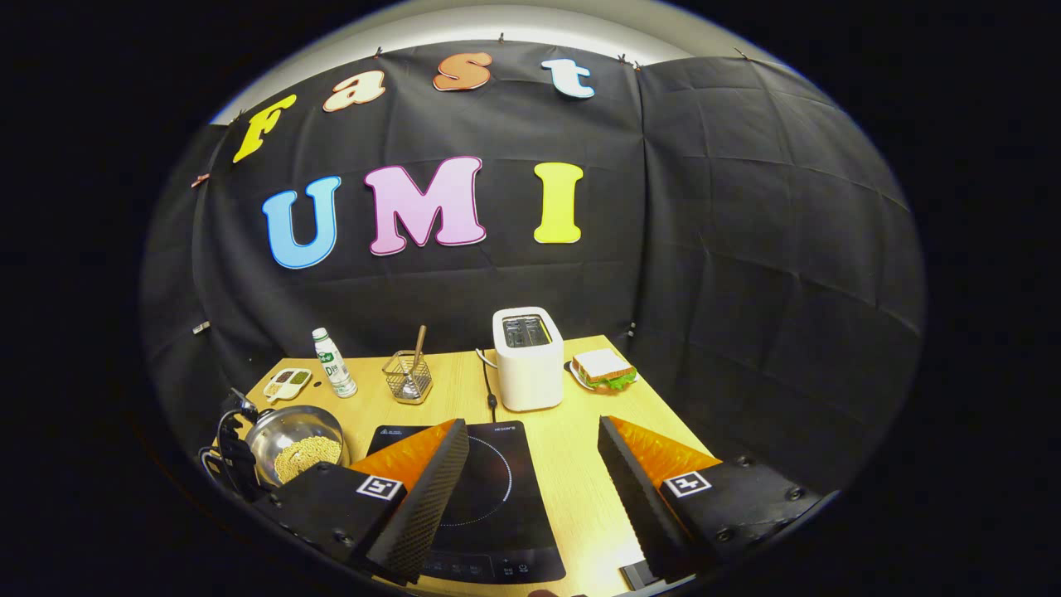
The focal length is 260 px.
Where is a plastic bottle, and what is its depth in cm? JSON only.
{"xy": [344, 386], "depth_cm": 51.8}
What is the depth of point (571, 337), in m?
1.014
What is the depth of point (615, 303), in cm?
102.4
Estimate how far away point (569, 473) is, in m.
0.342
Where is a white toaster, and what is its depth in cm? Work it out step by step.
Pixel: (528, 342)
Edges: (496, 361), (563, 355)
Span in pixels = sqrt((563 - 496)^2 + (361 - 355)^2) = 67 px
Real span ≈ 12.1 cm
Distance from the camera = focal length * real span / span in pixels = 260 * 12.1 / 67 = 47.0 cm
